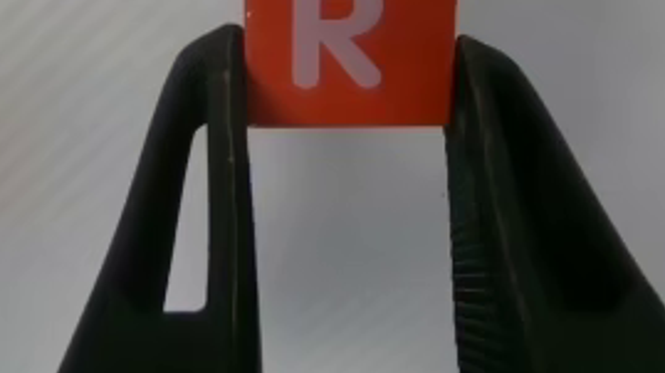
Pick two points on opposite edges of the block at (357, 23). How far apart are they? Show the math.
True span ≈ 2.9 cm
Opposite edges: (245, 23), (453, 23)
Span in the image = 453 − 245 = 208 px
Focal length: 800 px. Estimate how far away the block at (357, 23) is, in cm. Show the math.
Distance from the camera = focal length × true span ÷ span in the image = 800 × 2.9 ÷ 208 = 11.2 cm
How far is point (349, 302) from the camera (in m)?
0.187
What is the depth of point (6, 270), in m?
0.183
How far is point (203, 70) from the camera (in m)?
0.113
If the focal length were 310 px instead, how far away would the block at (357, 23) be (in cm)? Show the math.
Distance from the camera = focal length × true span ÷ span in the image = 310 × 2.9 ÷ 208 = 4.3 cm
